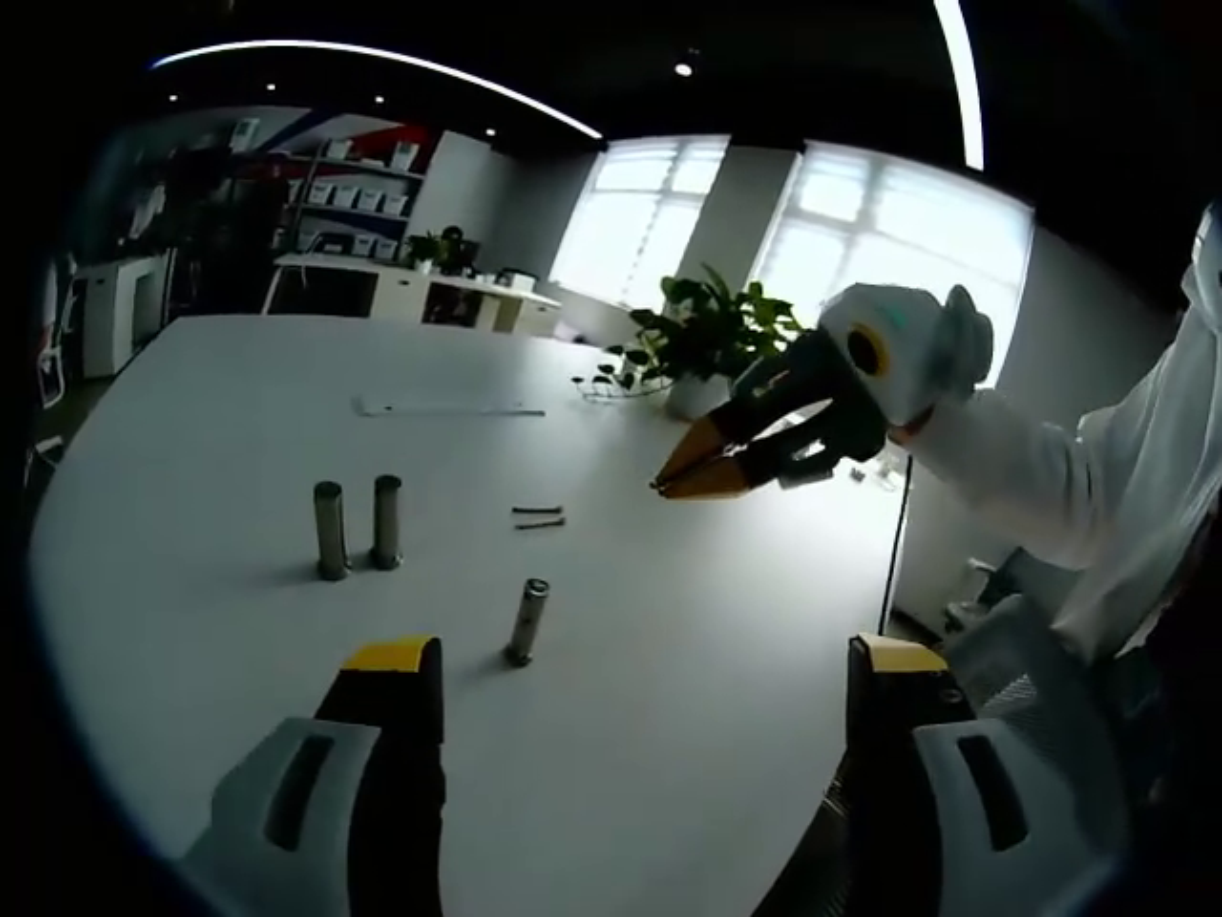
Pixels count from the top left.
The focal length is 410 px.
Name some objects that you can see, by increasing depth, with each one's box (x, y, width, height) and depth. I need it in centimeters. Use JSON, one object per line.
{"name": "metal cylinder", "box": [504, 579, 46, 88], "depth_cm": 19.8}
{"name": "metal cylinder", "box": [313, 481, 36, 100], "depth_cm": 20.0}
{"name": "metal cylinder", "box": [370, 476, 33, 95], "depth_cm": 23.2}
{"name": "green potted plant", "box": [575, 266, 227, 152], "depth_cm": 84.3}
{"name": "white desk", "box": [262, 254, 299, 82], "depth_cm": 227.4}
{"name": "green potted plant", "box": [407, 233, 34, 40], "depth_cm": 257.2}
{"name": "white storage box", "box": [390, 141, 30, 31], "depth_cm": 316.3}
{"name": "white cabinet", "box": [512, 302, 49, 36], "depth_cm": 321.2}

